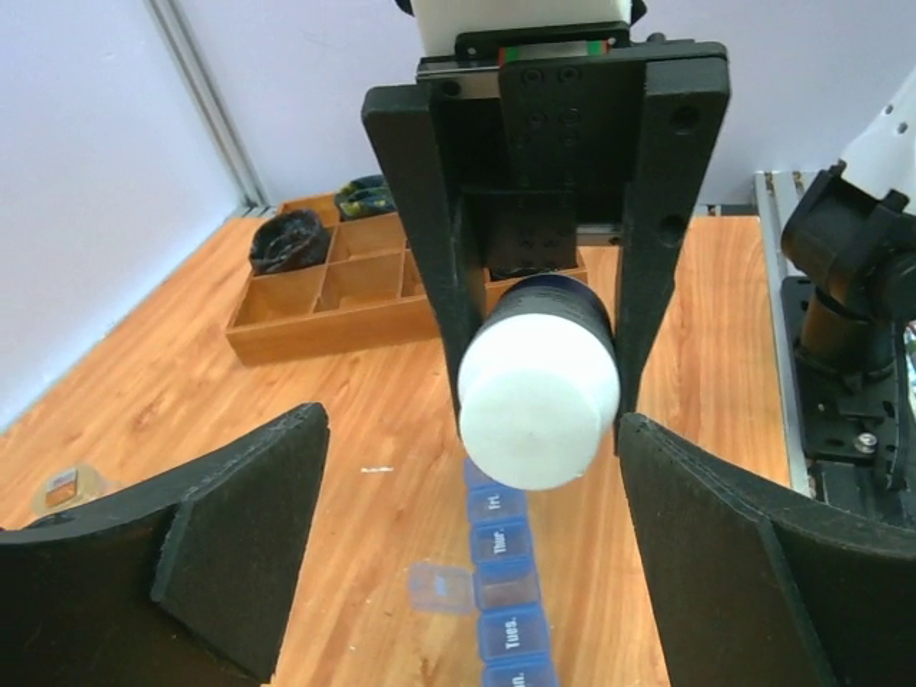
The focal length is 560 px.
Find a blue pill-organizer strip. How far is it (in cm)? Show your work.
Position in the image: (501, 558)
Edge pixels: (472, 576), (536, 570)
Apparent size = sqrt((536 - 472)^2 + (576 - 570)^2) = 64 px
True size: about 4.0 cm
Distance = focal length * true size / apparent size = 560 * 4.0 / 64 = 35.0 cm
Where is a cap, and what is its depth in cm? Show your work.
Position in the image: (537, 401)
Edge pixels: (538, 314), (538, 490)
Apparent size = 490 - 314 = 176 px
True size: about 5.1 cm
Distance = focal length * true size / apparent size = 560 * 5.1 / 176 = 16.2 cm
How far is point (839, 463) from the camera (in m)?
0.38
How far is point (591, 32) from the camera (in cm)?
15.4
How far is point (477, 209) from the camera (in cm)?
20.6
